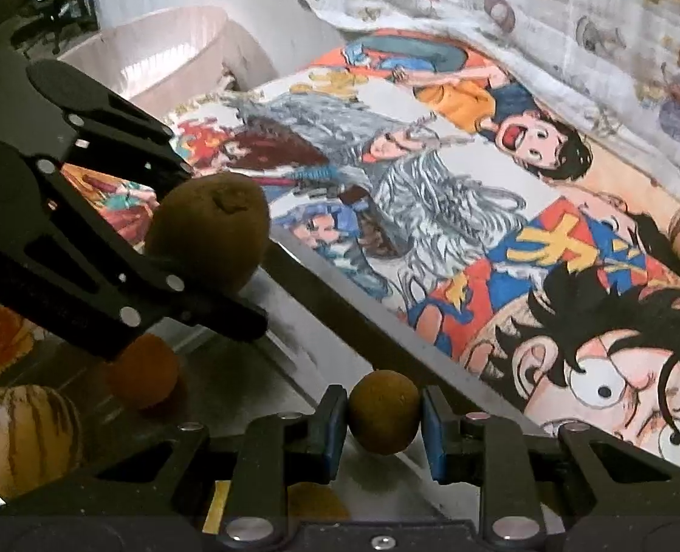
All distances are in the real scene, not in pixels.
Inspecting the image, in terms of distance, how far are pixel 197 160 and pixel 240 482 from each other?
0.27 meters

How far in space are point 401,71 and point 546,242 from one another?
219 mm

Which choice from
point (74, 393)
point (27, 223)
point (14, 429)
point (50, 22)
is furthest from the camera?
point (50, 22)

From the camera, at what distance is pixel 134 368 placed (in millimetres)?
177

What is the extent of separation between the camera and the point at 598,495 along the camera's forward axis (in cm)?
5.7

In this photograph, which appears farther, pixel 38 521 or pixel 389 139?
pixel 389 139

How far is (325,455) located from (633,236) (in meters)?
0.26

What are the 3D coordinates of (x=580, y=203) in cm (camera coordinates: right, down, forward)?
(16.3, -5.1, 27.7)

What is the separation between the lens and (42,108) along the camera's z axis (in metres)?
0.14

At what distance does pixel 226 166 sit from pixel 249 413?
171mm

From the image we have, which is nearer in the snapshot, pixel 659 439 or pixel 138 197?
pixel 659 439

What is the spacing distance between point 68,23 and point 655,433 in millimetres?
4233

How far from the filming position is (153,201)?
0.923 feet

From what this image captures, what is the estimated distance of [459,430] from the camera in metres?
0.10

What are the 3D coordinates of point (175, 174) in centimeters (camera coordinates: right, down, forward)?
(-7.7, -4.7, 19.8)

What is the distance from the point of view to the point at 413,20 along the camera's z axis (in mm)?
424

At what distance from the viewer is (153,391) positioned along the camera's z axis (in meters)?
0.18

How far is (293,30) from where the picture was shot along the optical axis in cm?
69.4

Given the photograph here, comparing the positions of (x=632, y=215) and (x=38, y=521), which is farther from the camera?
(x=632, y=215)

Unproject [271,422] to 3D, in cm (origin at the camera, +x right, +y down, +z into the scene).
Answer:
(-1.5, 3.1, 9.2)

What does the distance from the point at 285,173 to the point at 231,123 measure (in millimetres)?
74

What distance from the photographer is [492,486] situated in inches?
2.57

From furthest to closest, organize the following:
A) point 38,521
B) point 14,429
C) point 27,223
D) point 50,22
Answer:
point 50,22, point 14,429, point 27,223, point 38,521
